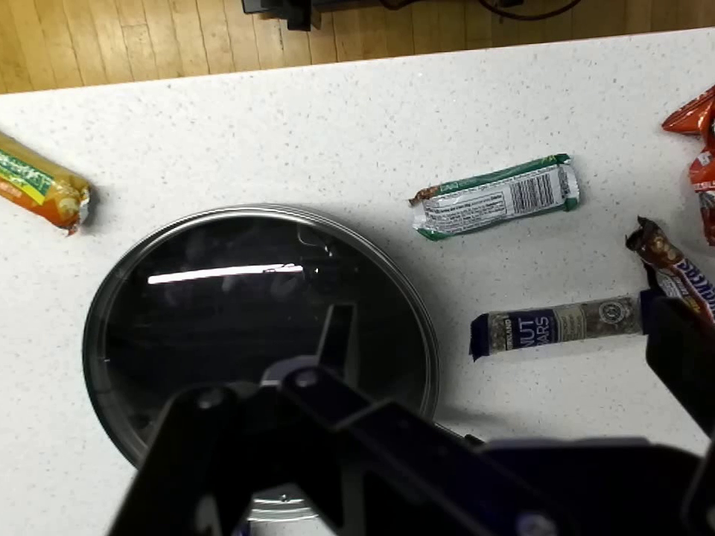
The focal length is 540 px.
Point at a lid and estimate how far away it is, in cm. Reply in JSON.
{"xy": [215, 295], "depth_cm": 47.0}
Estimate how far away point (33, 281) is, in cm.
46.9
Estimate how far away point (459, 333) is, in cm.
48.9
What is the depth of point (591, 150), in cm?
43.7
